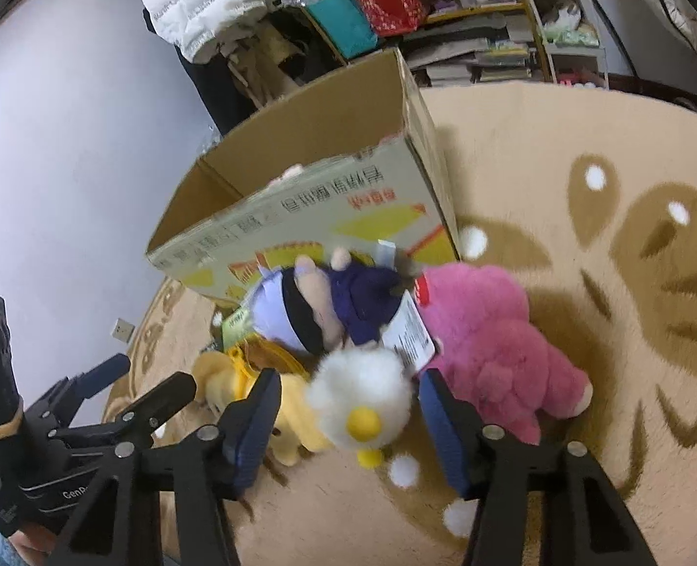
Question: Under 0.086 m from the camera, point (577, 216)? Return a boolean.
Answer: false

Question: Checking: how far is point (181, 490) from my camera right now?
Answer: The picture puts point (181, 490) at a depth of 0.049 m.

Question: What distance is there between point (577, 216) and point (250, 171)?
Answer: The actual distance between point (577, 216) and point (250, 171) is close to 0.319 m.

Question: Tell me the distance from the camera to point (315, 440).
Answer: The estimated depth of point (315, 440) from the camera is 0.162 m.

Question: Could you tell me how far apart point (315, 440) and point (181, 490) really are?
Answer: In the real scene, point (315, 440) and point (181, 490) are separated by 0.124 m, point to point.

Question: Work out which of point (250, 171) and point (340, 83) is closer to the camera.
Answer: Of point (250, 171) and point (340, 83), nearest the camera position is point (340, 83).

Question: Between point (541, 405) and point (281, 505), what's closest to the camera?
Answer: Between point (541, 405) and point (281, 505), the one more in the foreground is point (541, 405).

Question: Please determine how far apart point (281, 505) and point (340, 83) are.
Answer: The distance separating point (281, 505) and point (340, 83) is roughly 0.340 m.

